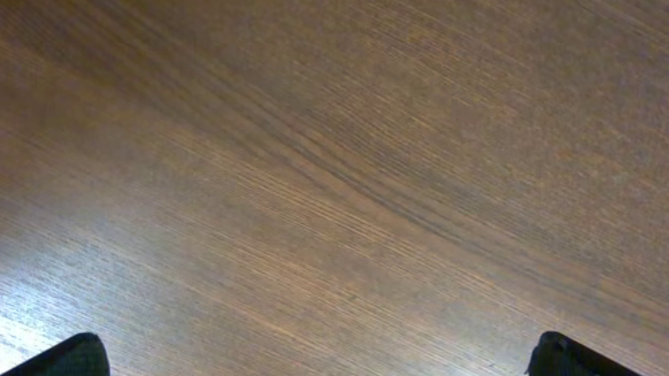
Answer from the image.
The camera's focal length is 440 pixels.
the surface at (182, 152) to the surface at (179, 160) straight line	0.006 metres.
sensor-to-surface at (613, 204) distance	0.284 metres.
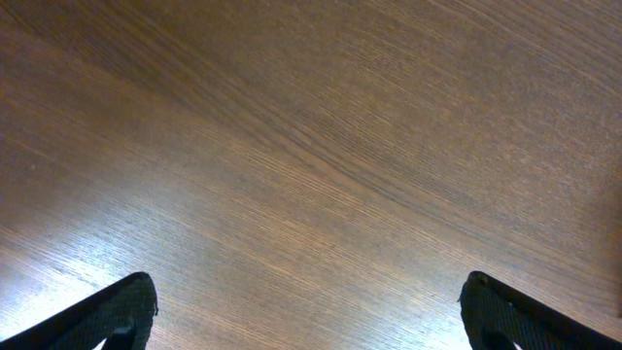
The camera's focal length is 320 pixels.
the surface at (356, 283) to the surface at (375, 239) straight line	0.047 metres.
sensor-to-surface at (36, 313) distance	0.309 metres.
